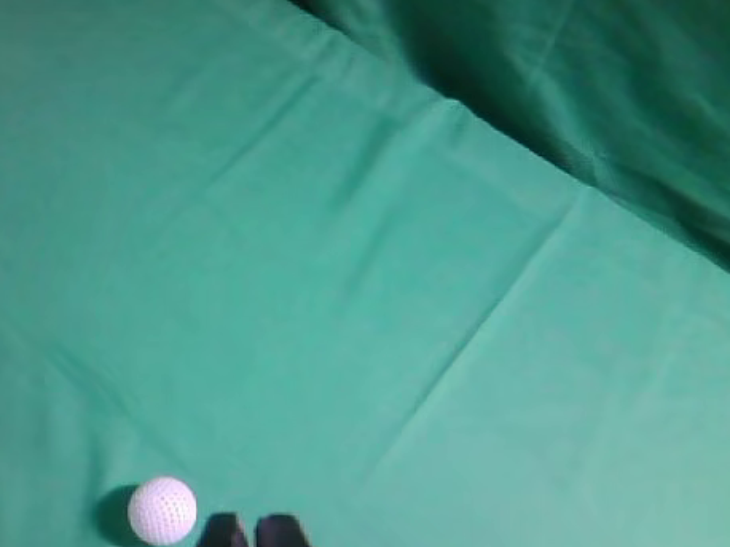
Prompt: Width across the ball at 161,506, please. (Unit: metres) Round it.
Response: approx. 0.04 m

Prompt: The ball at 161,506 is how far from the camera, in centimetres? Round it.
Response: approx. 45 cm

